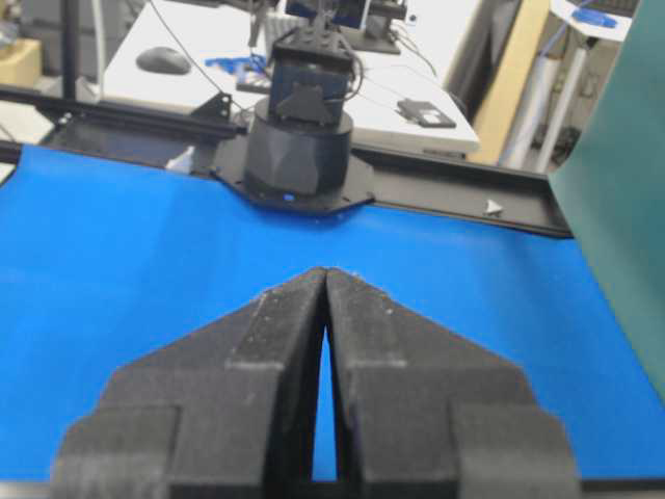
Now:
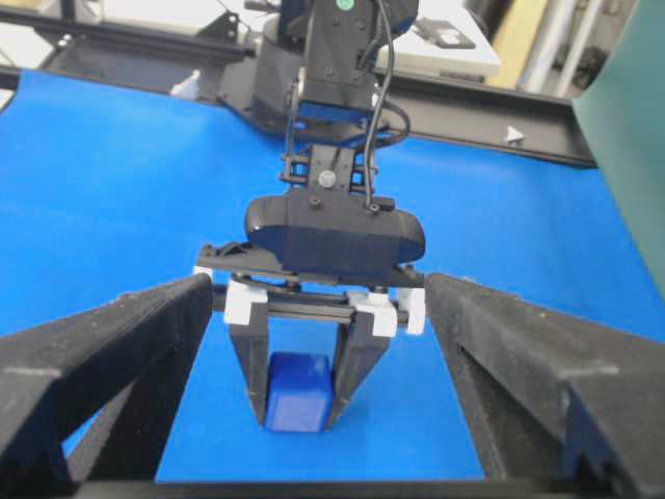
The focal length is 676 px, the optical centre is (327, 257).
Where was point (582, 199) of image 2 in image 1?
[560, 268]
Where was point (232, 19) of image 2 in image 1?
[225, 99]
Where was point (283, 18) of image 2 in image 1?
[273, 98]
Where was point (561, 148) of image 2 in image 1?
[539, 220]
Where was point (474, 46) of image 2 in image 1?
[454, 125]
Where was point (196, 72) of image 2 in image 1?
[190, 148]
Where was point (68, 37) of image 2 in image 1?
[68, 116]
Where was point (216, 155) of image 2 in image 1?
[209, 226]
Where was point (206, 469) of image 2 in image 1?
out of view
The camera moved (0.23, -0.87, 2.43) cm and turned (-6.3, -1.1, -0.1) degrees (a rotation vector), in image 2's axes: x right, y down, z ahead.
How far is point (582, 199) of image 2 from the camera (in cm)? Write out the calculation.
In image 1: (560, 268)
Lens distortion: small
Without the rotation = (560, 268) rotated by (6.3, 1.1, 0.1) degrees = (576, 194)
Shift in x = 576 - 582 = -6 px, too small to triangulate
Estimated depth ≈ 77.7 cm
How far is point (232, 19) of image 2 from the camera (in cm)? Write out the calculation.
In image 1: (225, 99)
Lens distortion: small
Without the rotation = (225, 99) rotated by (6.3, 1.1, 0.1) degrees = (235, 19)
Shift in x = 235 - 232 = 3 px, too small to triangulate
Estimated depth ≈ 98.8 cm
